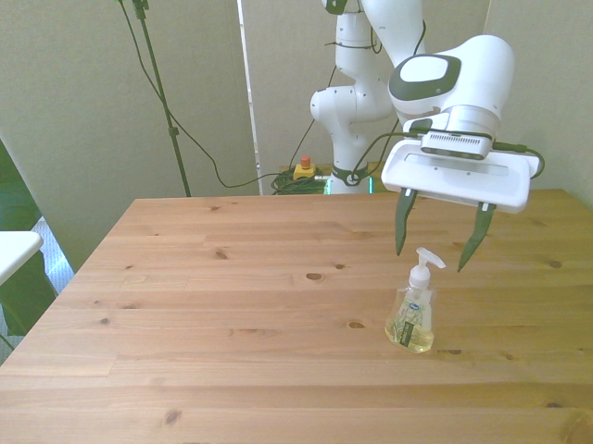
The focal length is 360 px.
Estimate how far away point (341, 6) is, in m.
0.80
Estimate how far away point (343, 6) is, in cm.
80.4
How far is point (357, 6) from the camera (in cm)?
80.6
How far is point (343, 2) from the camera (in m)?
0.79
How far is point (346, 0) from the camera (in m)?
0.79
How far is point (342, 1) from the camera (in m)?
0.79
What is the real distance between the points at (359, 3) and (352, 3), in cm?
1.6
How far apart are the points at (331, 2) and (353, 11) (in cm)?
5.9
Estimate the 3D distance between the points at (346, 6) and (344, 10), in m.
0.01
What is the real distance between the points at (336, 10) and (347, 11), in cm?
2.7
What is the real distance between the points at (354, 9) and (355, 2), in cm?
2.1
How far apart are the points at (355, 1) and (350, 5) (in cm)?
1.3
